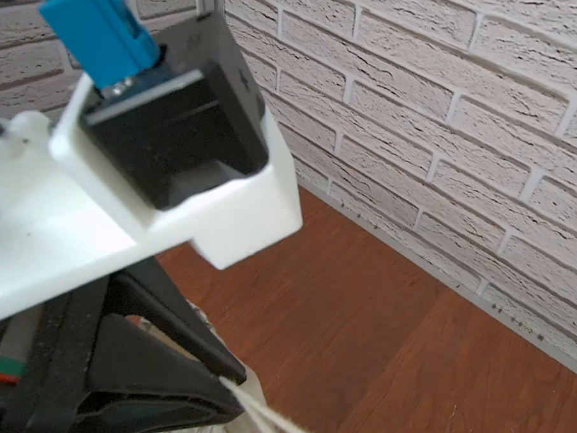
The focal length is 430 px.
Input: What's the straight distance from the spot at (127, 415) over to the spot at (439, 82) in mm?
Output: about 524 mm
Input: Give me the range from the camera to the spot at (403, 106). In mm, please.
Output: about 612 mm
Input: The spot at (209, 346) is less than 100 mm from camera, true?
Output: no
Input: If I'm looking through this camera, how far away is the spot at (404, 144) in mm?
Output: about 638 mm
Input: Camera distance of the spot at (439, 82) in mm?
Output: about 557 mm
Input: the spot at (127, 415) vs the spot at (386, 236), which is further away
Output: the spot at (386, 236)
Input: What's the range from the camera to the spot at (267, 46) in mm?
Output: about 771 mm
